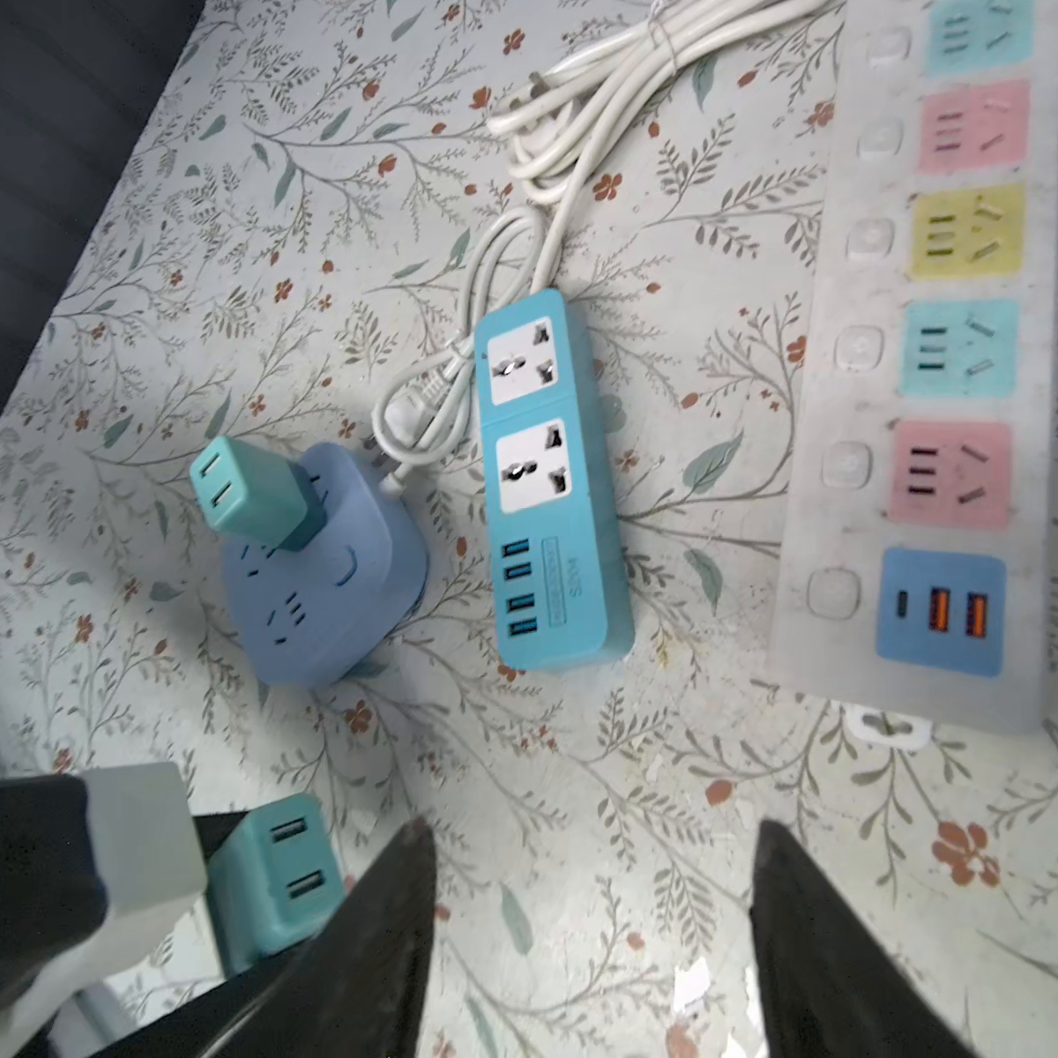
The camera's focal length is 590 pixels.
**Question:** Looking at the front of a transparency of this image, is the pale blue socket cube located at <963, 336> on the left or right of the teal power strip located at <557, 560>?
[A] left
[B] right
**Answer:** B

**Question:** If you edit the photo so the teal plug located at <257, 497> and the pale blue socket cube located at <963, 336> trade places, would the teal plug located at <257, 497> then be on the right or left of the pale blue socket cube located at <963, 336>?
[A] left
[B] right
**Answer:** B

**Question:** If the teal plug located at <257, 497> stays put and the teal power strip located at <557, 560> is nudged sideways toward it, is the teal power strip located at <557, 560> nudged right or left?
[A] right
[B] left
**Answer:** B

